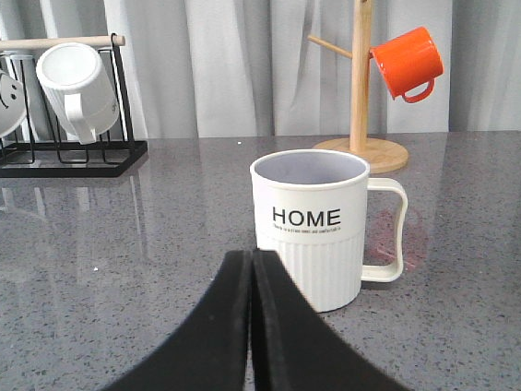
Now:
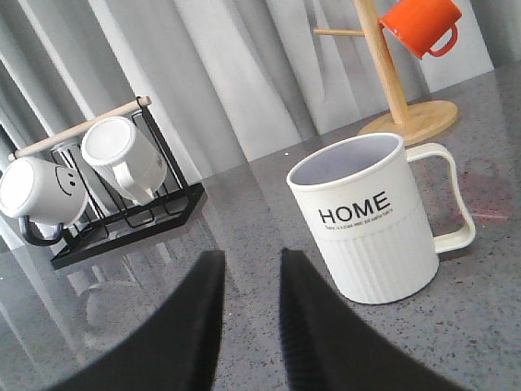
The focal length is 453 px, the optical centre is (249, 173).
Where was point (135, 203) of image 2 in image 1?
[72, 138]
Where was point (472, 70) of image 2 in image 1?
[429, 126]
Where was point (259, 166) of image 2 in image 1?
[209, 145]
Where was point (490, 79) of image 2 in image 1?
[442, 139]
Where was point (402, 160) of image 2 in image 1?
[364, 186]
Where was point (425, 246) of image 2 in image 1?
[355, 271]
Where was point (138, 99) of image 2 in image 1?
[113, 35]
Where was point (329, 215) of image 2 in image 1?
[282, 215]
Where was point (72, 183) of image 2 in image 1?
[13, 96]
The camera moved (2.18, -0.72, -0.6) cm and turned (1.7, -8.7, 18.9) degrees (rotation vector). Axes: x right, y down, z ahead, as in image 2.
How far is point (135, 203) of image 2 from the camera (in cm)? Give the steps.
Same point in image 1: (72, 138)
Lens distortion: small
Corrected for the turn = (72, 138) rotated by (-1.7, 8.7, -18.9) degrees = (147, 198)
Disparity in x = 147 - 135 = 12 px
Pixels from centre = 147 - 249 = -102 px
Depth = (focal length * move right - pixels from centre * move ahead) / disparity = (453 * 2.18 - (-102) * (-0.6)) / 12 = (987.54 - 61.2) / 12 = 926.34 / 12 = 77.2 cm
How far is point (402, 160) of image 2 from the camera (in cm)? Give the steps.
Same point in image 1: (364, 186)
Lens distortion: small
Corrected for the turn = (364, 186) rotated by (-1.7, 8.7, -18.9) degrees = (440, 149)
Disparity in x = 440 - 402 = 38 px
Pixels from centre = 440 - 249 = 191 px
Depth = (focal length * move right - pixels from centre * move ahead) / disparity = (453 * 2.18 - 191 * (-0.6)) / 38 = (987.54 - (-114.6)) / 38 = 1102.14 / 38 = 29.0 cm
